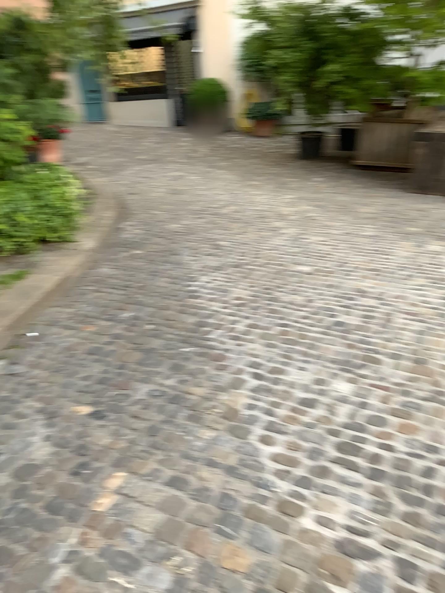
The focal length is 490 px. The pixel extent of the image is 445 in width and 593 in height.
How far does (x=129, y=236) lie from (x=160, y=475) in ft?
10.8

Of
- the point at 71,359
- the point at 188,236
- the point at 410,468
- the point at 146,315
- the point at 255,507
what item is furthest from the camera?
the point at 188,236

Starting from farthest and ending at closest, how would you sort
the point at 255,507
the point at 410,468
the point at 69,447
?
the point at 69,447 > the point at 410,468 > the point at 255,507

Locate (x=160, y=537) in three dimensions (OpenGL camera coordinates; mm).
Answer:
(-224, -856, -1744)

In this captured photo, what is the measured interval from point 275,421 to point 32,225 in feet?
9.35

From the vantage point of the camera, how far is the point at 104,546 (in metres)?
1.72

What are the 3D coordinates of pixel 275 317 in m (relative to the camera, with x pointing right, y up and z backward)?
(0.35, -0.15, -3.26)

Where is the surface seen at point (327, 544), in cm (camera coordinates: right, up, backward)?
(35, -85, -169)

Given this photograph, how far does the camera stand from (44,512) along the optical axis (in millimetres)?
1895

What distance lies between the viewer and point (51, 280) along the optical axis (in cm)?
389

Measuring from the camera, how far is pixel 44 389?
269cm

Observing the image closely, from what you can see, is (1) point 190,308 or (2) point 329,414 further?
(1) point 190,308

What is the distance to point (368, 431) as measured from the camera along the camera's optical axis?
7.28 ft

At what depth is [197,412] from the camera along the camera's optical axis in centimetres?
239

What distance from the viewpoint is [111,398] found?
2551 mm

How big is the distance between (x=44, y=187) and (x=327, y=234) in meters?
2.66

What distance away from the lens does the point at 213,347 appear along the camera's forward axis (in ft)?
9.68

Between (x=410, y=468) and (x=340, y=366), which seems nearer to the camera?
(x=410, y=468)

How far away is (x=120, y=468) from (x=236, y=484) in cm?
50

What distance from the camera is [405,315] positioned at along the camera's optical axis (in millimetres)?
3234

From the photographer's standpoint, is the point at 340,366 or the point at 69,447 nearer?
the point at 69,447

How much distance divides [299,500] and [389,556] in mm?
362

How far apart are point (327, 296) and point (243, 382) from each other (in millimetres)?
1197
